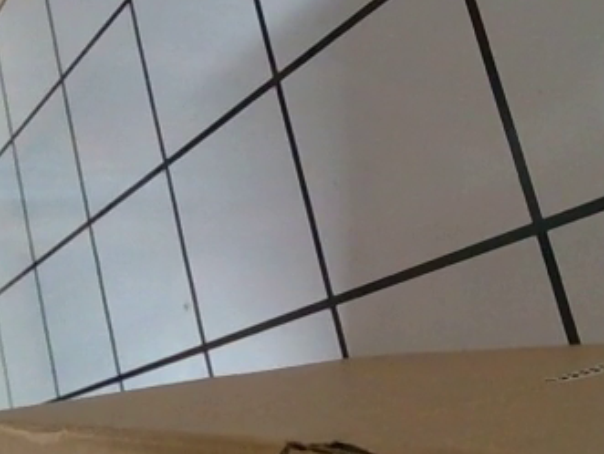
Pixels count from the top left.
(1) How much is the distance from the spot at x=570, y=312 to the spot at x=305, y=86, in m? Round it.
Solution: 0.14m
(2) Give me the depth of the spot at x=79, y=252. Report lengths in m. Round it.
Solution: 0.48m
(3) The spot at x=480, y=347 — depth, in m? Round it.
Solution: 0.24m
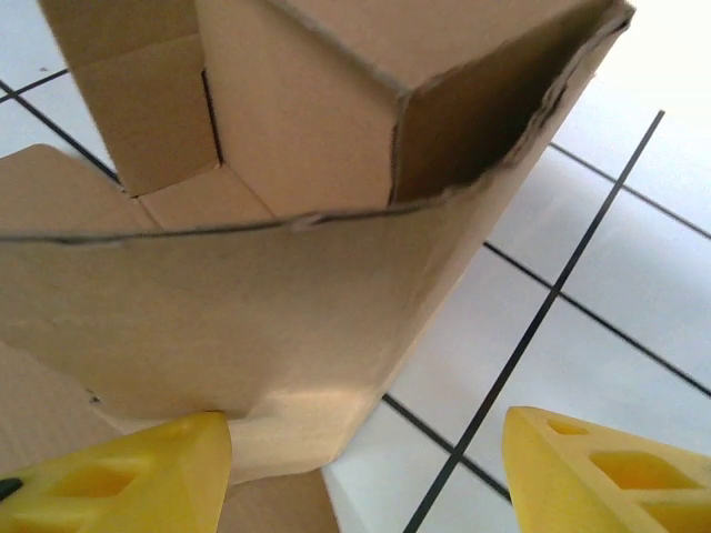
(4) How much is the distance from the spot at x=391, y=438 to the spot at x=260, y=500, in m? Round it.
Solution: 0.05m
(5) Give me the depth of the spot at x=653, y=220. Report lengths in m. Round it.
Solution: 0.26m
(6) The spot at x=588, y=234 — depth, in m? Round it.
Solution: 0.25m
